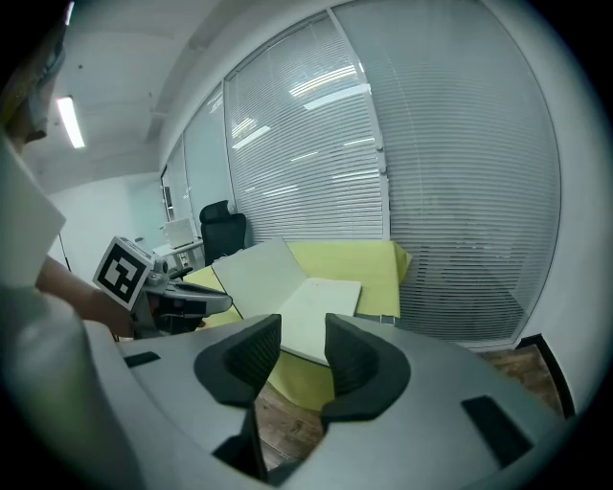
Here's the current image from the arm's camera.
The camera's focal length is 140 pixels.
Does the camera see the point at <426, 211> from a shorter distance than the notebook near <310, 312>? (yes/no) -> No
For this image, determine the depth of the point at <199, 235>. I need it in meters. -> About 1.633m
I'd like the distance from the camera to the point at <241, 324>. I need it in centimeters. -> About 7.6cm
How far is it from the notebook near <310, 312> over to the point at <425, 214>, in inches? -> About 25.1in
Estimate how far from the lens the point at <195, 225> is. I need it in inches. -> About 64.6in
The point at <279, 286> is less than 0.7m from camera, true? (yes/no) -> Yes
